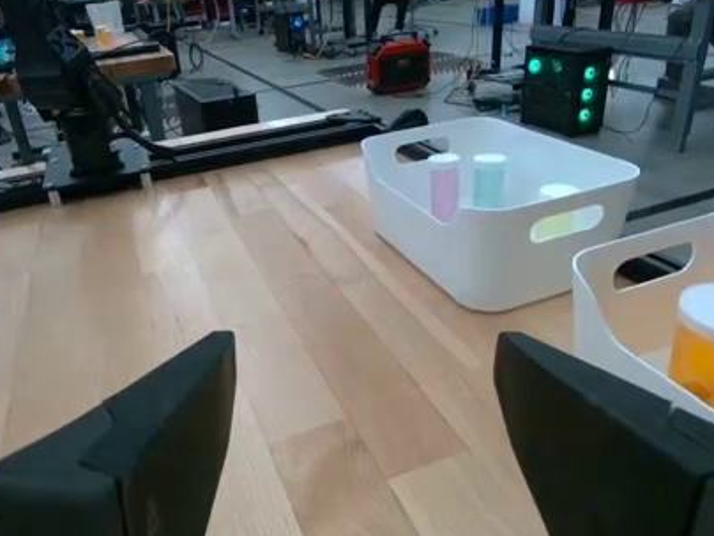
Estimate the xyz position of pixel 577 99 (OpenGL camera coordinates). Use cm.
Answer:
(107.7, 82.7, -290.2)

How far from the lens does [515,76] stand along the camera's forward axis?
134.13 inches

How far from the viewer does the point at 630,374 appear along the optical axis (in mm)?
277

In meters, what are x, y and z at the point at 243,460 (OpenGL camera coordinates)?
(-0.060, -0.101, -0.297)

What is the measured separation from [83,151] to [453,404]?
54.3 centimetres

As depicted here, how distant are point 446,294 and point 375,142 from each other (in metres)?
0.16

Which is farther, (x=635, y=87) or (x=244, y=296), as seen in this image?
(x=635, y=87)

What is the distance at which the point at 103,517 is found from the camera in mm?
54

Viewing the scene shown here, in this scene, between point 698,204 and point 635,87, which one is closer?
point 698,204

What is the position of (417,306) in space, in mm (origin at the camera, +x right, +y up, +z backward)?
(43, -28, -421)

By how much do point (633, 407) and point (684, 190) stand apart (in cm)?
259.0

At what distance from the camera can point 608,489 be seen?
74 millimetres

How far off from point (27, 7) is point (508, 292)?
53.9cm

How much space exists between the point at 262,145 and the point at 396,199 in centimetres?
34.2

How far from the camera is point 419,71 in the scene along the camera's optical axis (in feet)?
11.77

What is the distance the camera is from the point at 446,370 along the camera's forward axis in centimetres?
35.7

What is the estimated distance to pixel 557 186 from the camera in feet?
1.57

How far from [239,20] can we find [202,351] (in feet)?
16.10

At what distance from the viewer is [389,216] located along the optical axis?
48.5 centimetres

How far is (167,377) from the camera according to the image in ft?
0.27

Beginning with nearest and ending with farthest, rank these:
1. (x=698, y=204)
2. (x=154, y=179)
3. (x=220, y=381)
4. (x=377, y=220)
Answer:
(x=220, y=381)
(x=377, y=220)
(x=154, y=179)
(x=698, y=204)

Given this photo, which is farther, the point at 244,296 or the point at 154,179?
the point at 154,179

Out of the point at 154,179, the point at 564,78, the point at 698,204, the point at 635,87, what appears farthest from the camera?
the point at 635,87
